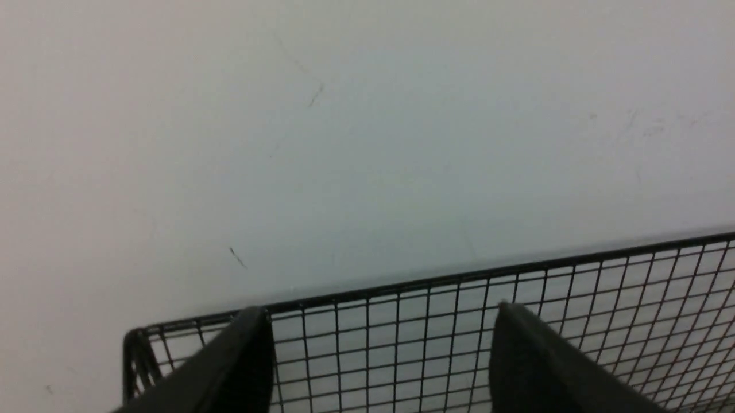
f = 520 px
**Quick one: depth of the spot at pixel (18, 318)? (in inches) Leave out the unit.**
8.8

**So how far away from us is the spot at pixel (349, 145) in this picture? (in inches) Leave out the unit.**
8.2

**nearer the camera? the spot at pixel (35, 396) or the spot at pixel (576, 65)**
spot at pixel (576, 65)

**Estimate the distance that separates the spot at pixel (18, 318) and the spot at pixel (573, 312). (in inches) Leave out the unit.**
11.3

